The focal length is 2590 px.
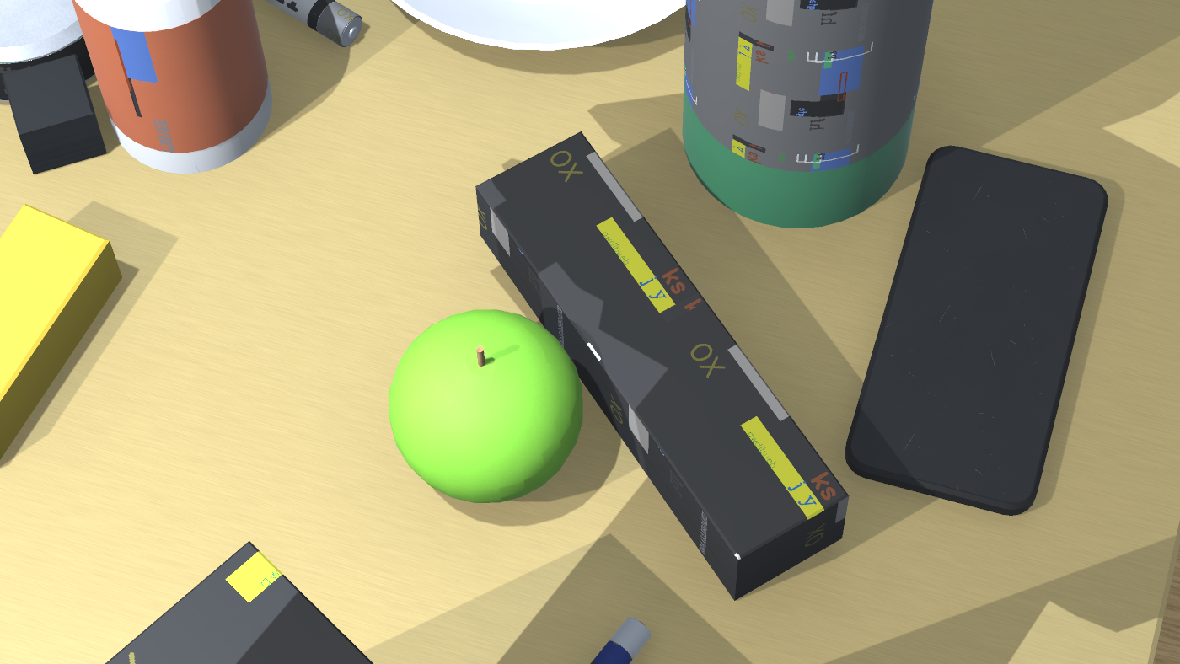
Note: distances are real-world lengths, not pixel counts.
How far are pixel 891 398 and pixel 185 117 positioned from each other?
0.28 m

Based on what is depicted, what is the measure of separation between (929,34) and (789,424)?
0.675 feet

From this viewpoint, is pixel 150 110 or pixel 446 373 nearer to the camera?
pixel 446 373

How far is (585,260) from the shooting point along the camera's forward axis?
0.94 m

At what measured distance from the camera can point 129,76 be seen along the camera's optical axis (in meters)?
0.95

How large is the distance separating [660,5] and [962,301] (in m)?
0.17

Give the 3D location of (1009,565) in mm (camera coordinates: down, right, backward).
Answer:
(83, 148, -915)

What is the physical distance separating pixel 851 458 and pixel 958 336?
0.211 feet

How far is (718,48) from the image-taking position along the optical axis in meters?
0.91

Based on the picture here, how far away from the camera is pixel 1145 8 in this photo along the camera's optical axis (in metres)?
1.03

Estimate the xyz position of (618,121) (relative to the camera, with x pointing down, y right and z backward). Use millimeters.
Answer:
(-82, 11, -1009)

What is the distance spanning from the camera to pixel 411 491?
93.3cm

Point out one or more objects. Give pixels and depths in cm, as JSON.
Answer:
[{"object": "phone", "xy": [978, 331], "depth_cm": 95.1}, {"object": "battery", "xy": [624, 643], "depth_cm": 89.2}]

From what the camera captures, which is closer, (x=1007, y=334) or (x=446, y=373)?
(x=446, y=373)

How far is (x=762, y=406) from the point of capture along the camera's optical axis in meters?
0.91

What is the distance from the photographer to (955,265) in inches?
38.00

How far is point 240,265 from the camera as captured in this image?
3.214 ft
